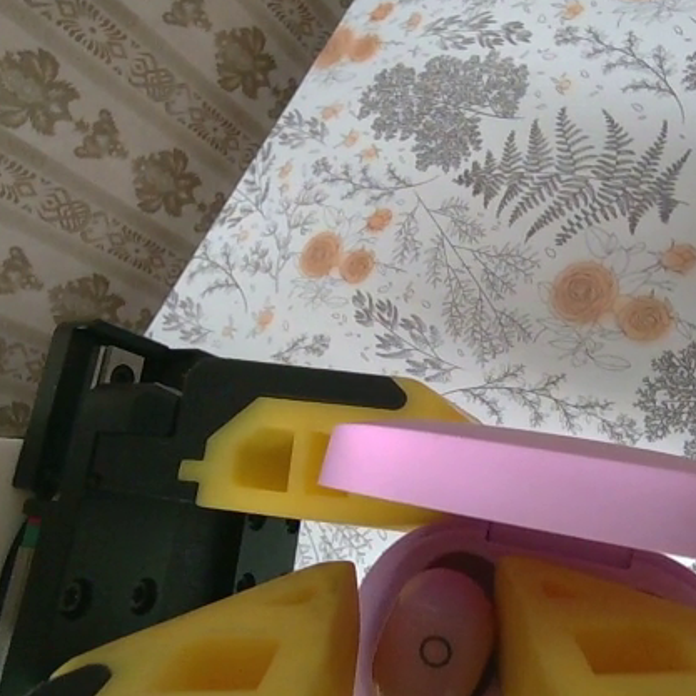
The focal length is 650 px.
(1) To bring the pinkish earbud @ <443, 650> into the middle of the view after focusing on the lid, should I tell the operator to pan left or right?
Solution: Left
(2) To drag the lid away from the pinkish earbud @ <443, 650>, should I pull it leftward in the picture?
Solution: No
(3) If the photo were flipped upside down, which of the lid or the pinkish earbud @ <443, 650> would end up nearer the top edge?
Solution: The pinkish earbud
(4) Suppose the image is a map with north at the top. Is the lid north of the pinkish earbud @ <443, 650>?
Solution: Yes
